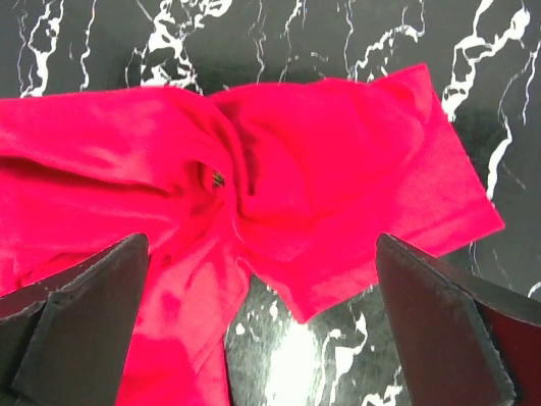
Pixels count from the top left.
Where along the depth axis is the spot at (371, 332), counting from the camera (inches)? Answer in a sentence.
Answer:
It's 11.6 inches away.
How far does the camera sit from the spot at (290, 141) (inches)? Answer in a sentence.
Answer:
The camera is 10.7 inches from the spot at (290, 141).
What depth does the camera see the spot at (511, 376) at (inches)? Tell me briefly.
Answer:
Around 2.7 inches.
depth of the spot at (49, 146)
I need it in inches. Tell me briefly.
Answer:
Approximately 9.5 inches.
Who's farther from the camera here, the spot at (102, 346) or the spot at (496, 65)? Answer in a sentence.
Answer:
It's the spot at (496, 65).
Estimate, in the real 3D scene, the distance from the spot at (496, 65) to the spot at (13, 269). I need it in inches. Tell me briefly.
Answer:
approx 15.0 inches
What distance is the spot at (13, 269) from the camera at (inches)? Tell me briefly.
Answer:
Maybe 11.4 inches.
